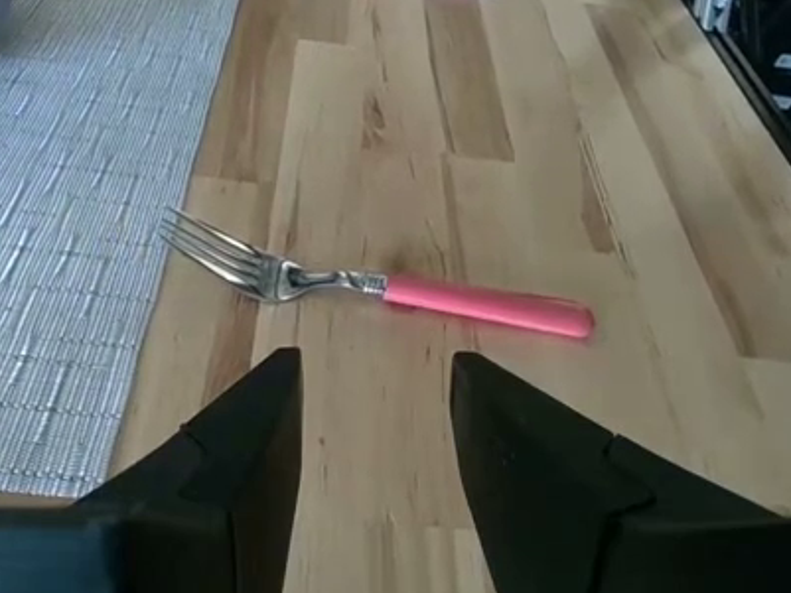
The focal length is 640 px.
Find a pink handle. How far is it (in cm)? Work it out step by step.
Pixel: (555, 316)
Endpoints: (387, 284), (593, 323)
Apparent span = √((593 − 387)² + (323 − 284)²) = 210 px
Physical span ≈ 9.3 cm
Depth = focal length × physical span / apparent span = 640 × 9.3 / 210 = 28.3 cm
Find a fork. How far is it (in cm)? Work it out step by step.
Pixel: (271, 278)
Endpoints: (166, 243), (579, 338)
Apparent span = √((579 − 166)² + (338 − 243)²) = 424 px
Physical span ≈ 19.3 cm
Depth = focal length × physical span / apparent span = 640 × 19.3 / 424 = 29.1 cm
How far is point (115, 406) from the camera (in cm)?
24.0
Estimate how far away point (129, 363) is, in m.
0.253
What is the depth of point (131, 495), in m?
0.059
